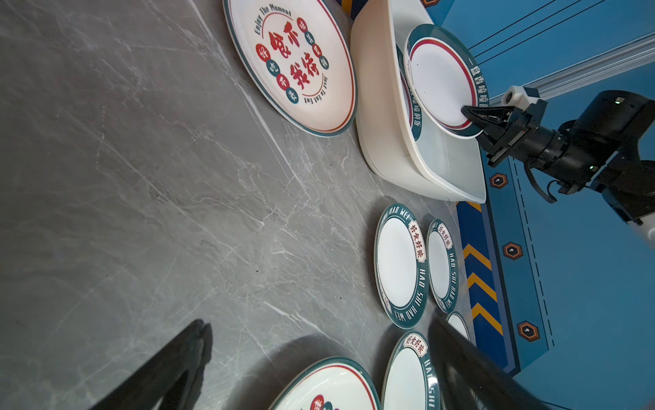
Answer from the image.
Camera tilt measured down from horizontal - 42 deg
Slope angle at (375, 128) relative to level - 76 deg
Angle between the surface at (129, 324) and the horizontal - 0 deg
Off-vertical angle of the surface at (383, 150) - 15 deg
